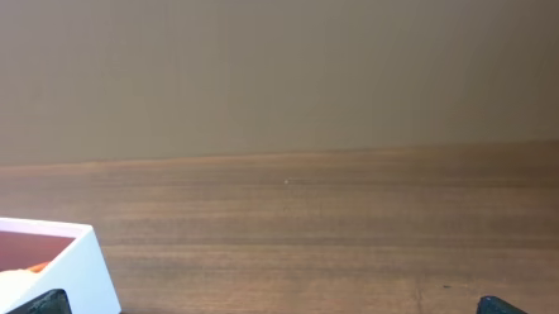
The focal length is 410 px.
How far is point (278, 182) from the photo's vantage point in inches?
21.64

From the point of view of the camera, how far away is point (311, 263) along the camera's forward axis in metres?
0.396

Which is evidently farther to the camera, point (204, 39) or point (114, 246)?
point (204, 39)

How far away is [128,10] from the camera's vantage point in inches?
22.04

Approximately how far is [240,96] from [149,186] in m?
0.182

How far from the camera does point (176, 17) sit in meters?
0.559

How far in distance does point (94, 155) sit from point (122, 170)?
0.074 m

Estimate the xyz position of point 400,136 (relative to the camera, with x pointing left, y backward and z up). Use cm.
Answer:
(-17.9, -60.8, 3.1)

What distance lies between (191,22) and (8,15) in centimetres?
26.5

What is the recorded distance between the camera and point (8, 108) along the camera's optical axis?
2.114 ft

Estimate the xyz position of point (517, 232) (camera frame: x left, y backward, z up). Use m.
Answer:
(-0.241, -0.412, -0.076)

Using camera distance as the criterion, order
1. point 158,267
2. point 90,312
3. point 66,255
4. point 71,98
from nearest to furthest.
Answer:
point 66,255 < point 90,312 < point 158,267 < point 71,98

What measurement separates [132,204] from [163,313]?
216mm

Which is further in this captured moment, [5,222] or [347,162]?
[347,162]

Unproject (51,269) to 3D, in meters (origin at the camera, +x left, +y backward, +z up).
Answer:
(0.156, -0.279, -0.077)

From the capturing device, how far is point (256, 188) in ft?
1.785

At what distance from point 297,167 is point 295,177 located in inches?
1.21

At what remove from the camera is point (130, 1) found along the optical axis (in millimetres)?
554

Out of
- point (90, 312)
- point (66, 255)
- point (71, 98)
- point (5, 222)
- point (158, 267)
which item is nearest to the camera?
point (66, 255)

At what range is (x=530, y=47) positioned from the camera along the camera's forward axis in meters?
0.535

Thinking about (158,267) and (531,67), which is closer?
(158,267)

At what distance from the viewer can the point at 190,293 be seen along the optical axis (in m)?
0.374

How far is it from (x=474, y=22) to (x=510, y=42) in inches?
2.21
